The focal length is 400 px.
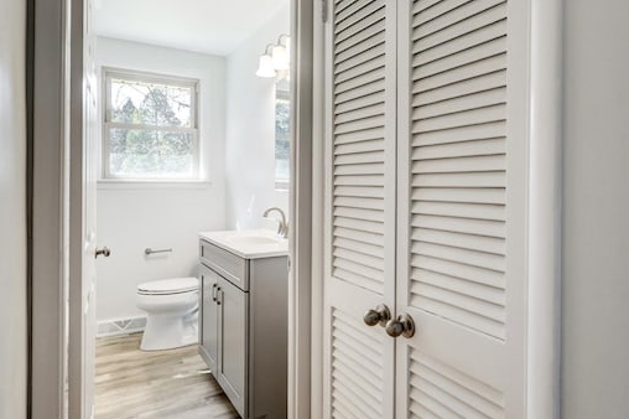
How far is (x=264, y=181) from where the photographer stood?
3086 mm

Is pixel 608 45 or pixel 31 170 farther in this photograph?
pixel 31 170

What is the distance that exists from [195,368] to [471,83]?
258 centimetres

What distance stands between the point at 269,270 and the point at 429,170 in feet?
4.07

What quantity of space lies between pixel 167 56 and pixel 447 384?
11.6ft

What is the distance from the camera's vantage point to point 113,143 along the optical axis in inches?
137

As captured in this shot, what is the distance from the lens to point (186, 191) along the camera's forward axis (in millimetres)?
3692

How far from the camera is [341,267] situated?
141cm

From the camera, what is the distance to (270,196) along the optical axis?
2992 millimetres

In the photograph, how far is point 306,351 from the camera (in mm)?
1589

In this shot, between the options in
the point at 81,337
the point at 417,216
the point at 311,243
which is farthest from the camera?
the point at 311,243

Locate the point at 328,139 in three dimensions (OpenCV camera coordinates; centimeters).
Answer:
(5, -25, 145)

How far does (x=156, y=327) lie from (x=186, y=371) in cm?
56

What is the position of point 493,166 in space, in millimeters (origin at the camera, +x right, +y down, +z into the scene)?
(380, -91, 848)

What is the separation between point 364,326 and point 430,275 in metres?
0.37

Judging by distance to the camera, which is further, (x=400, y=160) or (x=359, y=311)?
(x=359, y=311)

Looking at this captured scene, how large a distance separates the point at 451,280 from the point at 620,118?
478mm

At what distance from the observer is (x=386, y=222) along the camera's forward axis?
116 centimetres

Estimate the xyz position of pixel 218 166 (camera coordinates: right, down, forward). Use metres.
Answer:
(-0.90, -0.40, 3.82)

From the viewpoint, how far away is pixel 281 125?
9.54ft

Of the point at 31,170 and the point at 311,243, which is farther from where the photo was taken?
the point at 311,243

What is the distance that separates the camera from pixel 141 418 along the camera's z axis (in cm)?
216

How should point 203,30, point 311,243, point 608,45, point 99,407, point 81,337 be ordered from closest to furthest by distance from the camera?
1. point 608,45
2. point 81,337
3. point 311,243
4. point 99,407
5. point 203,30
